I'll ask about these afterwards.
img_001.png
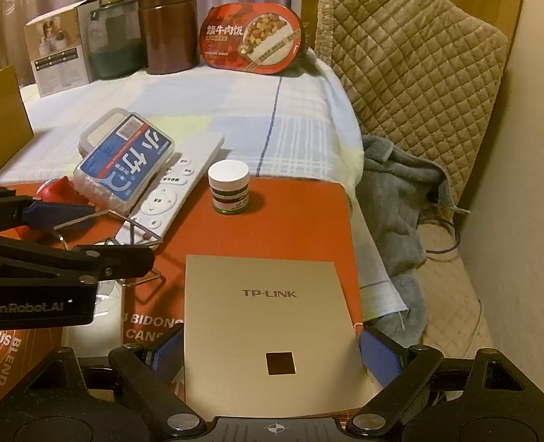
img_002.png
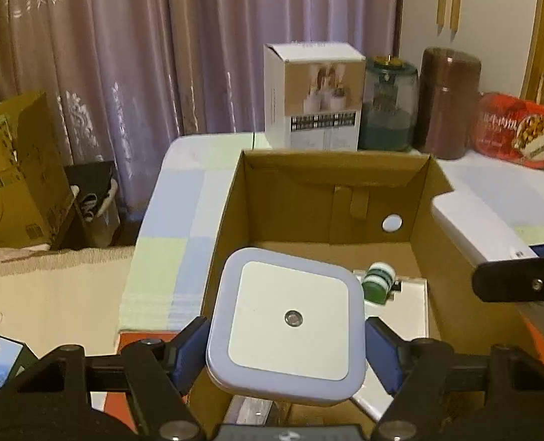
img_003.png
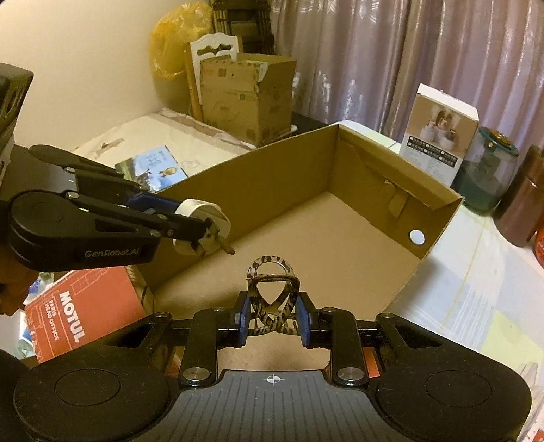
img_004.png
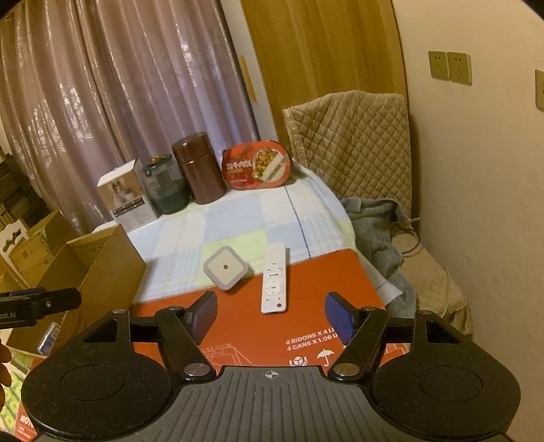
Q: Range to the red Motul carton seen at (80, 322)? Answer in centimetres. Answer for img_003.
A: 25.1
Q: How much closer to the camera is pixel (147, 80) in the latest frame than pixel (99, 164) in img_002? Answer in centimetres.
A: 34.1
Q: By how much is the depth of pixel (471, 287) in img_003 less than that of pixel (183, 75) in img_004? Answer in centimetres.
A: 90.9
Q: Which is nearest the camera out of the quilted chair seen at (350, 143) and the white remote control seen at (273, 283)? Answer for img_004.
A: white remote control
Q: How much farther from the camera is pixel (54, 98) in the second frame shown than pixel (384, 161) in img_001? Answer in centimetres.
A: 77.2
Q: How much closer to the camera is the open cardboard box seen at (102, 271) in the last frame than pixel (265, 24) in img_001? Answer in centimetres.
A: 6.6
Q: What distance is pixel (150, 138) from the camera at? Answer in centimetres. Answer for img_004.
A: 139.2
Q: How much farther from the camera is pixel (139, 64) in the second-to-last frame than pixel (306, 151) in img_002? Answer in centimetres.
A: 79.0
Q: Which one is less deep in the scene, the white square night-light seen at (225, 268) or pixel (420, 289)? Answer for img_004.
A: white square night-light seen at (225, 268)
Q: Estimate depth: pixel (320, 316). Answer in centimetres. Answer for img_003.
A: 9.6
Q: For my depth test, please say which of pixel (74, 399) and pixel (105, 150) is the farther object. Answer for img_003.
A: pixel (105, 150)
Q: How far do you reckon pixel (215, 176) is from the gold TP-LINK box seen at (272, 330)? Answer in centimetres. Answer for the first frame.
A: 13.8
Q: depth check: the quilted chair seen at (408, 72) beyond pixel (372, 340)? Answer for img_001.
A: Yes.
